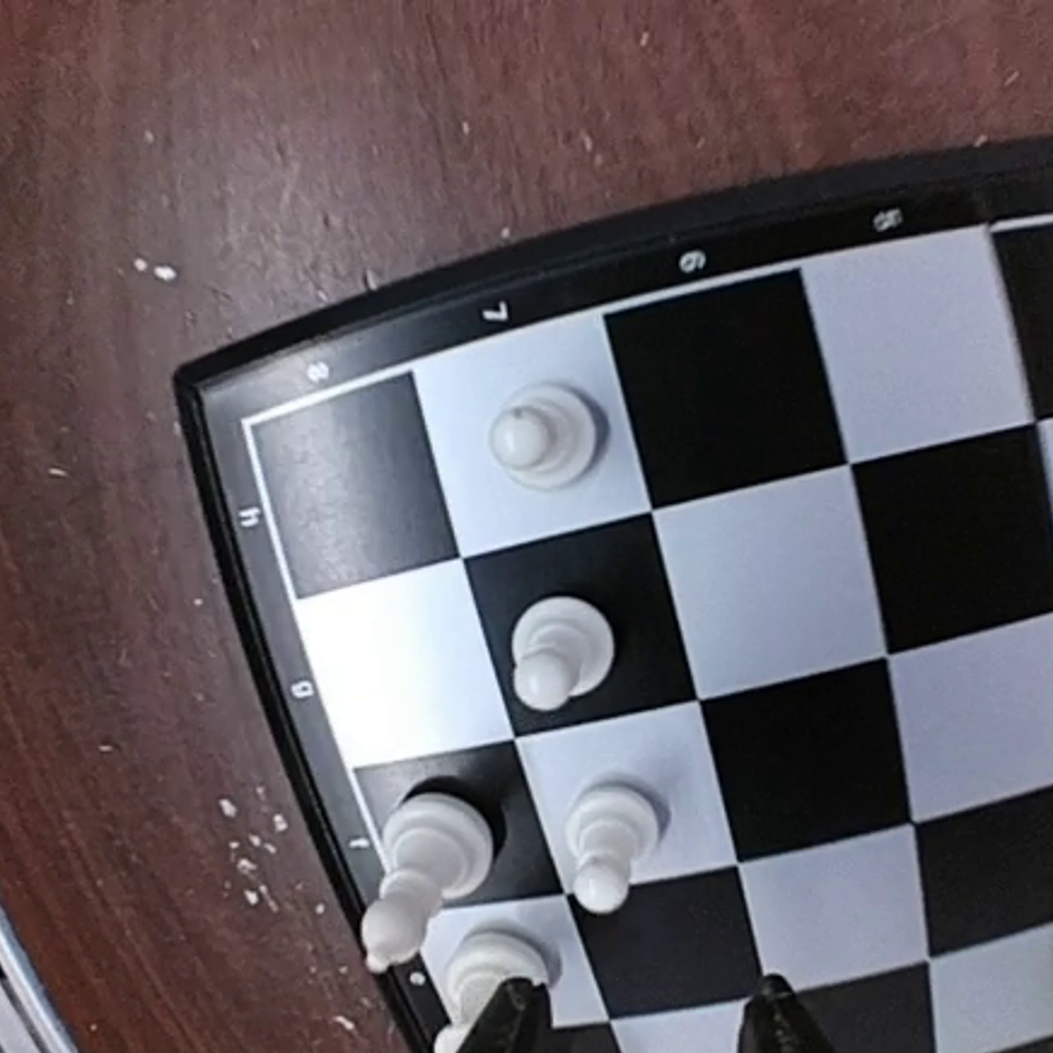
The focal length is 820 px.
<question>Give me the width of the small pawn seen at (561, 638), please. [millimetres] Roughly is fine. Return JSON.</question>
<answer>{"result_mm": 16}</answer>
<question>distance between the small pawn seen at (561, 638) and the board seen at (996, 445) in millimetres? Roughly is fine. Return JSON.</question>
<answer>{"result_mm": 75}</answer>
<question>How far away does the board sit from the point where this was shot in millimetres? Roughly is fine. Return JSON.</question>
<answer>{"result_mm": 121}</answer>
